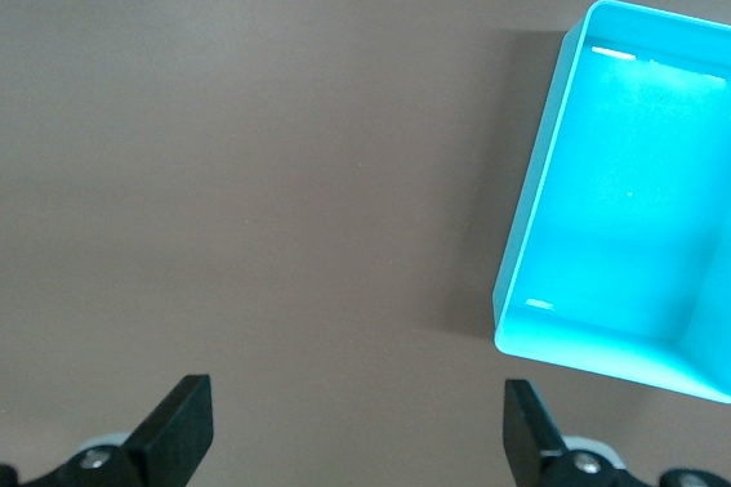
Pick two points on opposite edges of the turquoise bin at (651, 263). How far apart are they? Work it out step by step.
True span ≈ 32.3 cm
Edges: (624, 377), (705, 20)
Span in pixels = √((705 − 624)² + (377 − 20)²) = 366 px
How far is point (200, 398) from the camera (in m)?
0.142
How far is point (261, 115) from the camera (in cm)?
53.6
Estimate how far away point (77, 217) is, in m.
0.572
